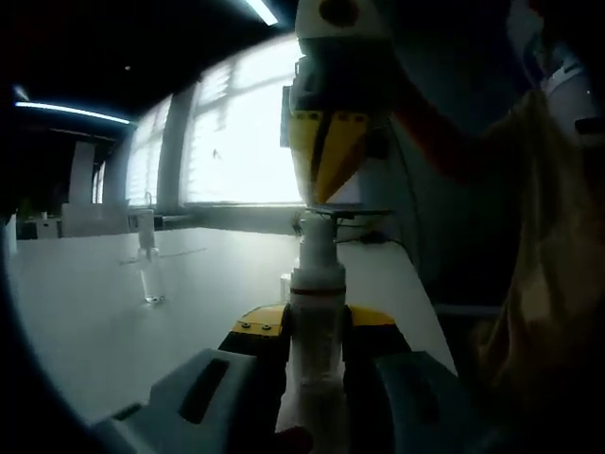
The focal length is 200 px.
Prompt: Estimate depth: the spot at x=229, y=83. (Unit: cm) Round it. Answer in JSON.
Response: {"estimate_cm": 172}

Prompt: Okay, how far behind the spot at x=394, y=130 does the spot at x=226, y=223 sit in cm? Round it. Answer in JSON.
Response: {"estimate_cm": 63}

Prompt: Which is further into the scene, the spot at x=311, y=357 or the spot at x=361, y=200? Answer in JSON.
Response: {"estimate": "spot at x=361, y=200"}

